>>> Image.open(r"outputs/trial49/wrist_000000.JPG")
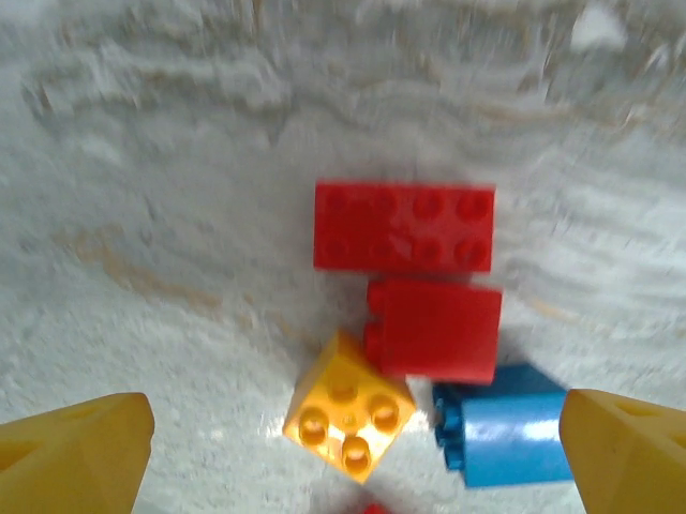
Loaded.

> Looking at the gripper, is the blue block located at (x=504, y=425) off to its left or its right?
right
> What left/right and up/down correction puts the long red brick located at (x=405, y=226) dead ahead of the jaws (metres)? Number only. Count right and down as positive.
(0.018, -0.018)
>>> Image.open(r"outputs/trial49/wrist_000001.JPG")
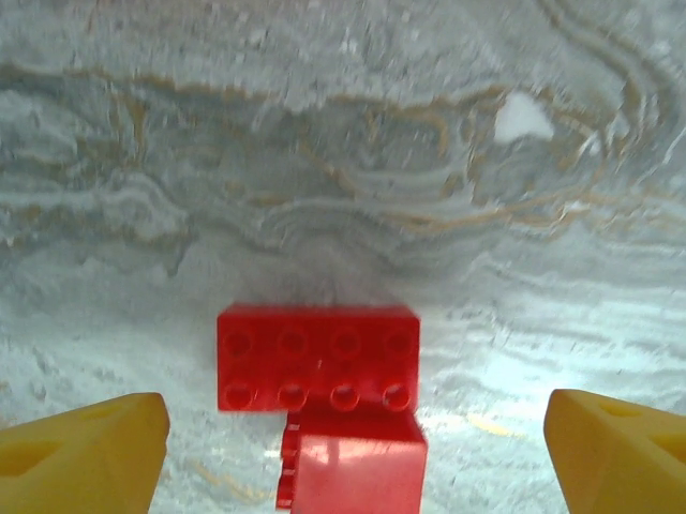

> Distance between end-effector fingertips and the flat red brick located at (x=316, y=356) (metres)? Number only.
0.038
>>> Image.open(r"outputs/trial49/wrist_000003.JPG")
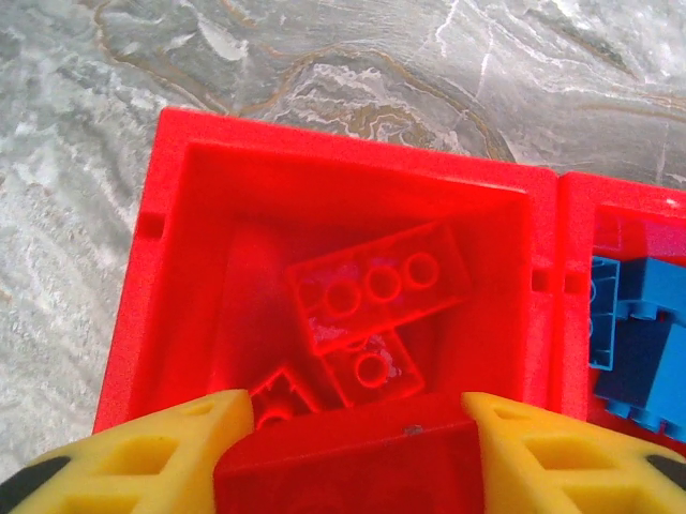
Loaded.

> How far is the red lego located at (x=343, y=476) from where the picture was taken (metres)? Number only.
0.073
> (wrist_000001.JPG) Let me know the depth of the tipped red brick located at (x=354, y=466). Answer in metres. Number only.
0.120
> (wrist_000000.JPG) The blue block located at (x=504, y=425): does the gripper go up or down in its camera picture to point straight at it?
down
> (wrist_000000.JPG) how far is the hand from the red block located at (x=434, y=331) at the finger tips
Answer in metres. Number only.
0.053
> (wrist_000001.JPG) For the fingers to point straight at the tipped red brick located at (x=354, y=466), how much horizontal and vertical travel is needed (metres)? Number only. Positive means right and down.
(0.000, 0.034)
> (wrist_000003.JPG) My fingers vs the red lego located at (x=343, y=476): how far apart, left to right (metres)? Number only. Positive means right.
-0.002
